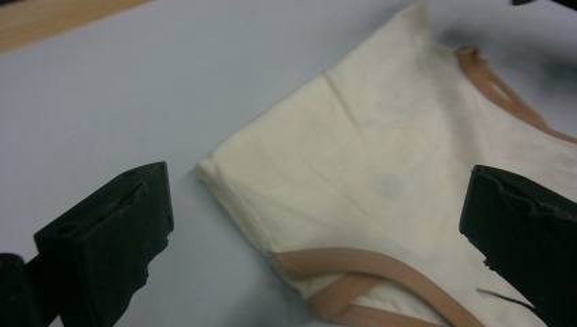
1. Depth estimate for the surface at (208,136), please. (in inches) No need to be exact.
8 inches.
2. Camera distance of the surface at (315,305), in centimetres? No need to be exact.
14 centimetres.
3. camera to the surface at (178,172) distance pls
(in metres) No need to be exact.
0.18 metres.
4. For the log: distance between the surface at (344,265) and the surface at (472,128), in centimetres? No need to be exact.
16 centimetres.
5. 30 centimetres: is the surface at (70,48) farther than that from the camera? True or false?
False.
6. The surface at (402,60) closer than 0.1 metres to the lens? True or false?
False.
